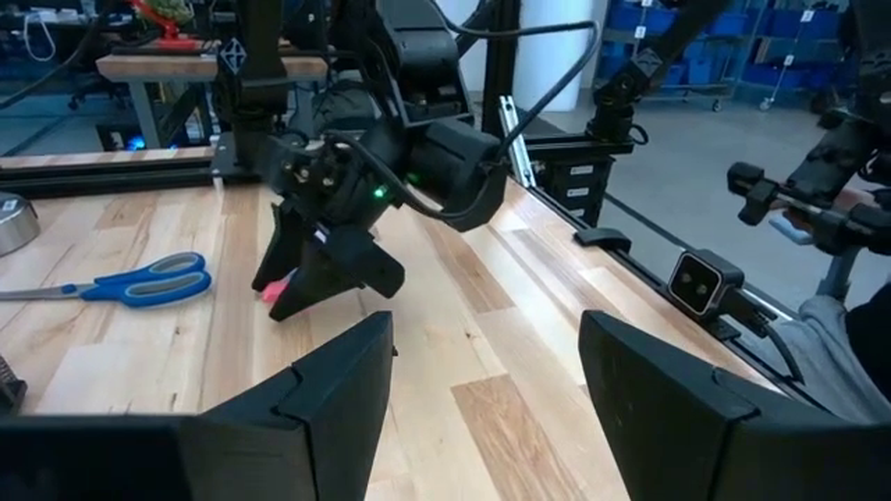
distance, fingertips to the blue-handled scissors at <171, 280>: 0.388 m
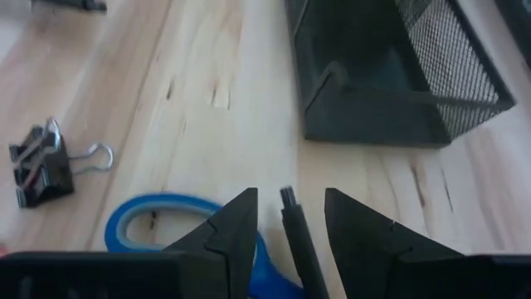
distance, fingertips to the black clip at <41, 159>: 0.112 m
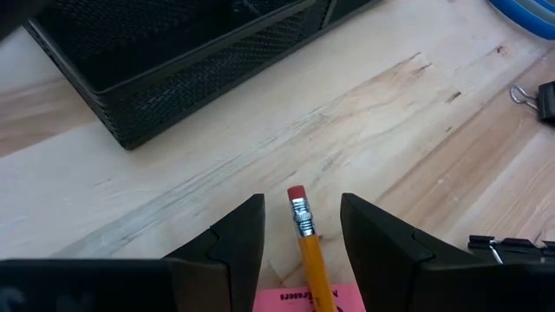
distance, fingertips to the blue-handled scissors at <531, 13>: 0.253 m
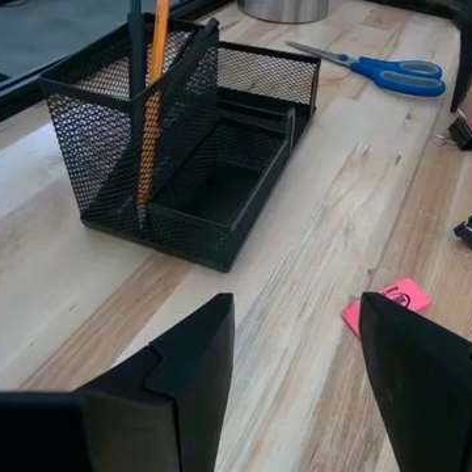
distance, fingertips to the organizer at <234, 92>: 0.329 m
